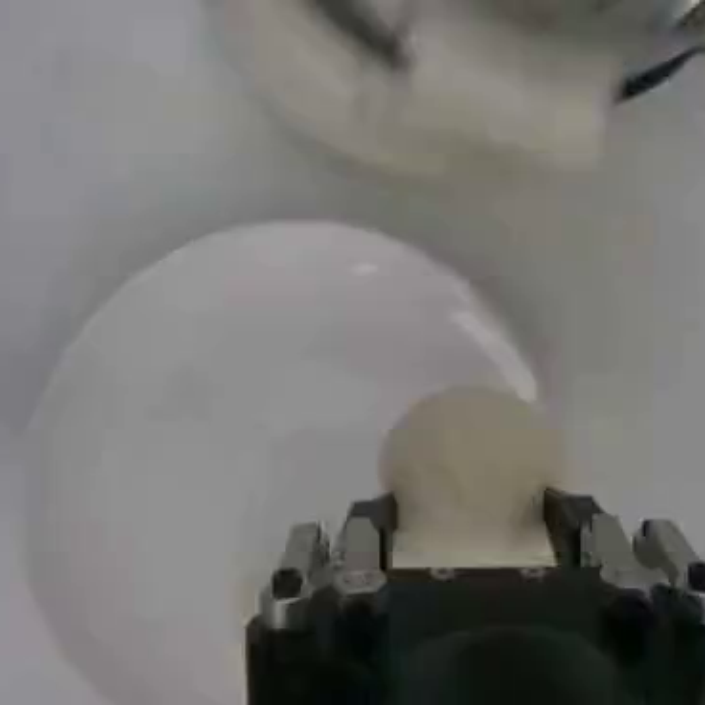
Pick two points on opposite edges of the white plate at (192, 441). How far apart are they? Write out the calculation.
Real span ≈ 29.2 cm
Opposite edges: (53, 629), (415, 249)
Span in the image = √((415 − 53)² + (629 − 249)²) = 525 px
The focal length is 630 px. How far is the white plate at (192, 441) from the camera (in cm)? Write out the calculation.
Distance = focal length × real span / span in the image = 630 × 29.2 / 525 = 35.0 cm
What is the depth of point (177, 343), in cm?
35.4
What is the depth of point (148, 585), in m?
0.354
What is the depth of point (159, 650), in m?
0.355
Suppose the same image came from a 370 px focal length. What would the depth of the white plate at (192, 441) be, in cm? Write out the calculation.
Distance = focal length × real span / span in the image = 370 × 29.2 / 525 = 20.6 cm
